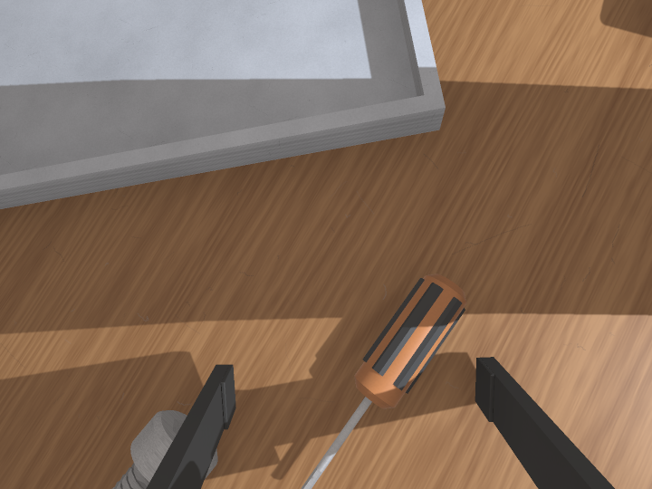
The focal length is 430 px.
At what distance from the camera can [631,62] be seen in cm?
19.6

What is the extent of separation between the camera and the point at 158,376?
191mm

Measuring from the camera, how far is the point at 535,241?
18.3 cm

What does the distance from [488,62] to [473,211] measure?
0.246 ft

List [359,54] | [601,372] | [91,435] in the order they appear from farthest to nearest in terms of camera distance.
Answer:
[359,54], [91,435], [601,372]

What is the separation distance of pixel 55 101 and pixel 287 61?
4.96 inches

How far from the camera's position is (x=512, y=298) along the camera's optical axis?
0.179 meters

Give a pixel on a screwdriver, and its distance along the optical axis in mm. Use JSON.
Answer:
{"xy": [402, 351], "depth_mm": 161}

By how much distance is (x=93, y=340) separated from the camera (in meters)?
0.198

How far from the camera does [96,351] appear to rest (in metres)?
0.197

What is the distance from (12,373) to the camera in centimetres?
20.0

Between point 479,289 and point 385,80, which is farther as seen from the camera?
point 385,80

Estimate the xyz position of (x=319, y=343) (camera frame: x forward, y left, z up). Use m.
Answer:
(0.185, 0.003, -0.043)

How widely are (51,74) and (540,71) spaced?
251 mm

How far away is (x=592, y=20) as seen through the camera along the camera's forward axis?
20.3 cm

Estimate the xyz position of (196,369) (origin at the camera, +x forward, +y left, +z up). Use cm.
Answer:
(18.9, 5.7, -5.5)

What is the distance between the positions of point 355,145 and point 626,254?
0.124m

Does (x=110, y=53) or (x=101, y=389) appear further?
(x=110, y=53)
